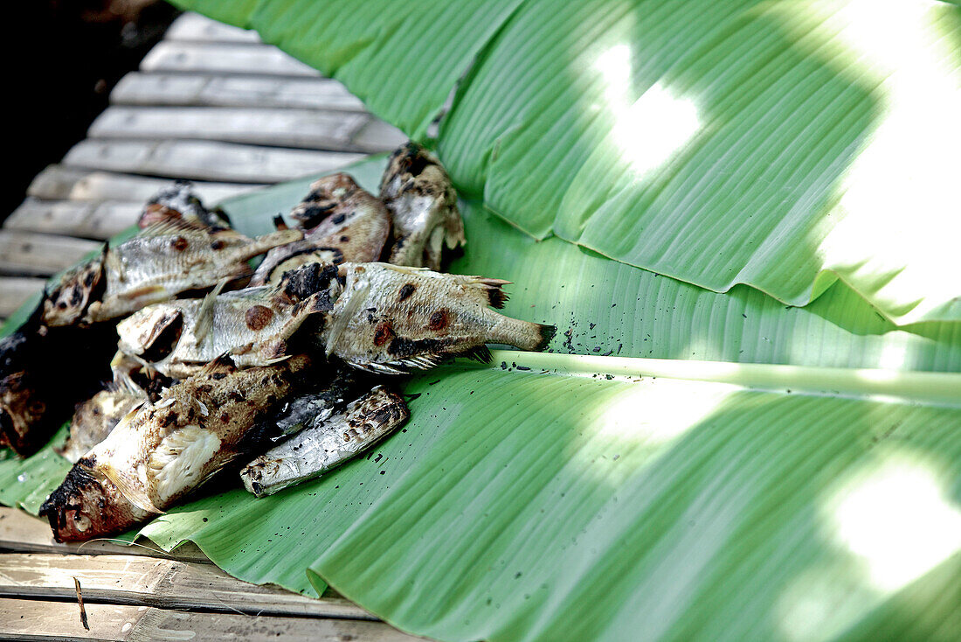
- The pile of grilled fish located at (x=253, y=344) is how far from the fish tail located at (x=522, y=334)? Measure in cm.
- approx. 18.2 centimeters
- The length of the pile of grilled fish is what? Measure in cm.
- approx. 33.9 centimeters
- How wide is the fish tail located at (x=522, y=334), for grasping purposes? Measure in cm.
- approx. 1.9 centimeters
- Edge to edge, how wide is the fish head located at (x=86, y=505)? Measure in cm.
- approx. 5.6 centimeters
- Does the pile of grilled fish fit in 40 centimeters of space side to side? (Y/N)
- Y
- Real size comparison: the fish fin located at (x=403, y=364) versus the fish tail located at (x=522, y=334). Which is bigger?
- the fish fin
